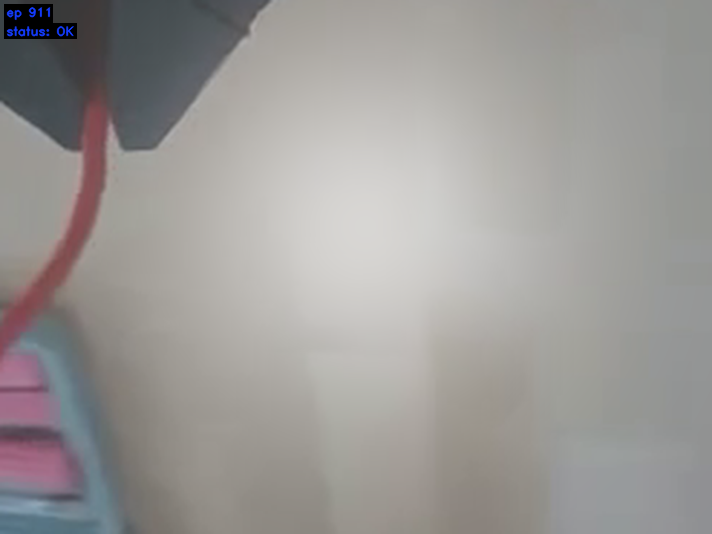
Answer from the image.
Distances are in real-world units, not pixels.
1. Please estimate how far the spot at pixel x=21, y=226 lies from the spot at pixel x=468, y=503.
204 millimetres
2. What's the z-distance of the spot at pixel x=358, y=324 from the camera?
336 millimetres
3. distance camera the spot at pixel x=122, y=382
366 millimetres
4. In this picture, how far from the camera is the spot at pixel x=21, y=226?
329 millimetres
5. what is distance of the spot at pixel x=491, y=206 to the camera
303 millimetres
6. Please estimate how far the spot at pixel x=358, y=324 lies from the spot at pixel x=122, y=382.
102 millimetres
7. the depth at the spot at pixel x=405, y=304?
328 millimetres
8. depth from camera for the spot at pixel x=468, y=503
380 millimetres
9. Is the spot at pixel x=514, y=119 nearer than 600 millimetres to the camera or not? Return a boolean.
true
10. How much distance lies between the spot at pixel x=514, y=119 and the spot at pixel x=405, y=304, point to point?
76 millimetres
